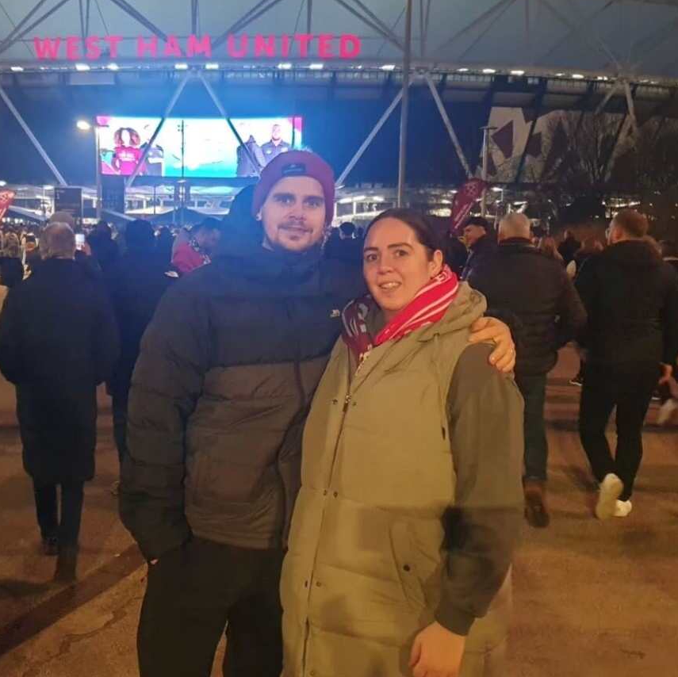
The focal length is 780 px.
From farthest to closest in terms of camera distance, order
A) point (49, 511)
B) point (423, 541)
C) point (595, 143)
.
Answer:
point (595, 143) > point (49, 511) > point (423, 541)

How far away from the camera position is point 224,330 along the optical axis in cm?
216

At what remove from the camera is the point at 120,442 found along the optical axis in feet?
17.6

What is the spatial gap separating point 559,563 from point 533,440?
90 centimetres

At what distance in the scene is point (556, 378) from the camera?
10.4 meters

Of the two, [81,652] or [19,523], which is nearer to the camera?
[81,652]

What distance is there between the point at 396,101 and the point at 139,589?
5048 cm

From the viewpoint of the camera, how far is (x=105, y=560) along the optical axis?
449 cm

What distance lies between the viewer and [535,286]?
4936 millimetres

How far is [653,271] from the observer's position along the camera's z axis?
514 cm

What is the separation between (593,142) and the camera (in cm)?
3451

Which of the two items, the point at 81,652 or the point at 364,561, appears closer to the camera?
the point at 364,561

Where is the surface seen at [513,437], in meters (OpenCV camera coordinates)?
(0.43, 0.24, 1.92)

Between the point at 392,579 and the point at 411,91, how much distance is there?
52.5 m

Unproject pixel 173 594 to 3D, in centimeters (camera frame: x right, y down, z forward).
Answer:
(-47, 73, 221)

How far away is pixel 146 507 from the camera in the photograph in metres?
2.13

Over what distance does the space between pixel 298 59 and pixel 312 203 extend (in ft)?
147

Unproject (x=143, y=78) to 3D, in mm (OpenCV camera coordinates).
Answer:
(-13763, -18324, 54194)

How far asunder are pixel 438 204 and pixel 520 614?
41.7 m

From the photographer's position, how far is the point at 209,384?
2.17m

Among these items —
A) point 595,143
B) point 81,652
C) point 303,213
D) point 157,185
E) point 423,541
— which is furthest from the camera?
point 157,185

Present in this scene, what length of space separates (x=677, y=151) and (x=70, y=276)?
24.3 meters

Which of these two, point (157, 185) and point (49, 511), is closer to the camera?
point (49, 511)
